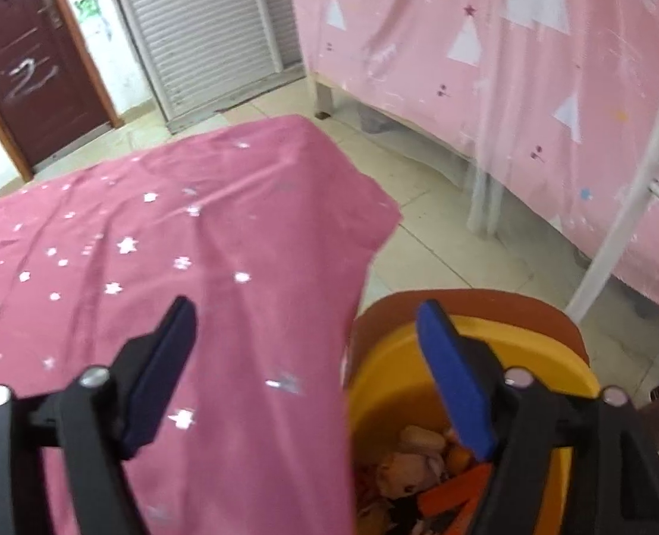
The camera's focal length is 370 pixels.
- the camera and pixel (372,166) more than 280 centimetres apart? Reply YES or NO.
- NO
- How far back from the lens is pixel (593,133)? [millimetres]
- 631 millimetres
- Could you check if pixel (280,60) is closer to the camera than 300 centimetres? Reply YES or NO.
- YES
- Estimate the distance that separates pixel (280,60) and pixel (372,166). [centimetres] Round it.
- 109 centimetres
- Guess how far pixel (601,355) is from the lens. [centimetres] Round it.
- 80 centimetres
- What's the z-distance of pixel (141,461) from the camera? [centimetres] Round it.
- 13 centimetres
